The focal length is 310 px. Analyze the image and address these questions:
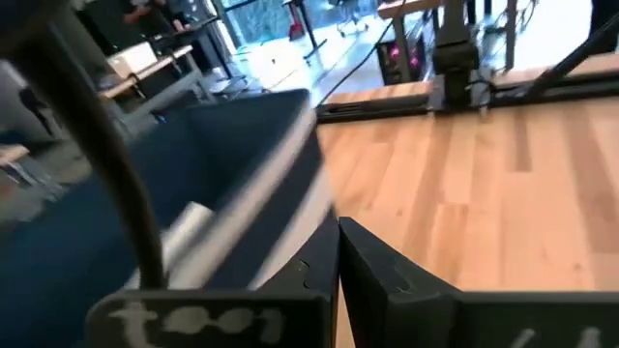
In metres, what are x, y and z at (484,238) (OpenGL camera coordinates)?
(0.244, -0.087, -0.441)

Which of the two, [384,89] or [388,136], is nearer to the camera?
[388,136]

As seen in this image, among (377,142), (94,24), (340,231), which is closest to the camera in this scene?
(340,231)

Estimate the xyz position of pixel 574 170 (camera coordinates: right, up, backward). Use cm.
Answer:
(40.7, 1.0, -48.0)

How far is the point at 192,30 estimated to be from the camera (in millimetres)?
4011

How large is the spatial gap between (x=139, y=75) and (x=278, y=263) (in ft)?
11.620

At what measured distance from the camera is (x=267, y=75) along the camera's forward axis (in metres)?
4.396

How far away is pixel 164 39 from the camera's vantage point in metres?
3.764

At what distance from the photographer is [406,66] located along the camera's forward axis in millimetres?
2053

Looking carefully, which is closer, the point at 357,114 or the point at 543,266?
the point at 543,266

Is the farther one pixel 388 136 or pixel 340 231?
pixel 388 136

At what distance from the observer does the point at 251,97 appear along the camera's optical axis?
432 mm

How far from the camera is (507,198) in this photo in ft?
1.577

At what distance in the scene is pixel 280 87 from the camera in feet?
12.827

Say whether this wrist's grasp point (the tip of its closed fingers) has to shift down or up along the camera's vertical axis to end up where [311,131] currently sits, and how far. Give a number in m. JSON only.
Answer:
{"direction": "up", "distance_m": 0.073}

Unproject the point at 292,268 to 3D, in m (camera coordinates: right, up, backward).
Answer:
(-0.004, -0.020, -0.068)

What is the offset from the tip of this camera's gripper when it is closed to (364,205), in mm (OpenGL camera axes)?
(86, -33, -465)

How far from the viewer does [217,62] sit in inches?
177.41

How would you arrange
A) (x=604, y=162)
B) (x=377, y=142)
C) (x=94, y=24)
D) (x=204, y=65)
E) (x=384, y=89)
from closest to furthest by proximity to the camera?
(x=604, y=162)
(x=377, y=142)
(x=384, y=89)
(x=94, y=24)
(x=204, y=65)

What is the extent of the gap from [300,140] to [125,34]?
423.4 cm

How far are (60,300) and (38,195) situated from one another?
2836 mm

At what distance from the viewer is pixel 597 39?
1.805 feet

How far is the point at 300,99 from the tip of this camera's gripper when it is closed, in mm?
307

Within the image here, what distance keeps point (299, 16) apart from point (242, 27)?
1.013m

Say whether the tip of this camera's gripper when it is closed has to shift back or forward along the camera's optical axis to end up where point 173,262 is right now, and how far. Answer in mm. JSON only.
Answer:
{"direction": "forward", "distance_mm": 105}

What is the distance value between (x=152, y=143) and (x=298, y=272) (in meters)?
0.471

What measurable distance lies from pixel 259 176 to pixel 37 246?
298 mm
